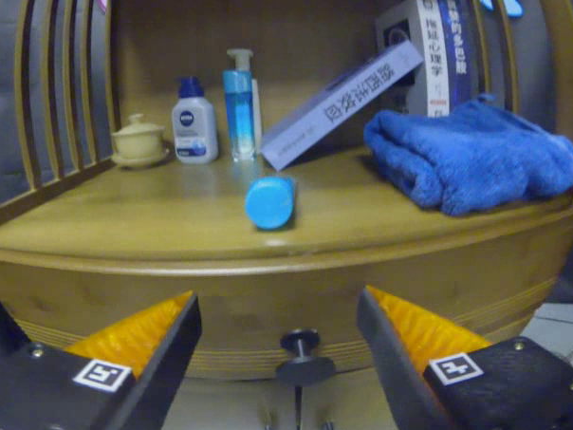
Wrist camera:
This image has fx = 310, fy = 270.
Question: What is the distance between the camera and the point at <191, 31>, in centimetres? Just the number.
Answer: 40.9

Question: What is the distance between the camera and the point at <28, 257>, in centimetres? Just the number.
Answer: 17.0

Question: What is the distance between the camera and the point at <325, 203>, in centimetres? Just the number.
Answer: 24.3

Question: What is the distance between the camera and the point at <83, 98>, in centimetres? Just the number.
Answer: 33.9

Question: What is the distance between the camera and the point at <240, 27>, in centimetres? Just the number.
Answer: 41.5

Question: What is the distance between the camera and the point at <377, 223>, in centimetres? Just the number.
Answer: 20.1

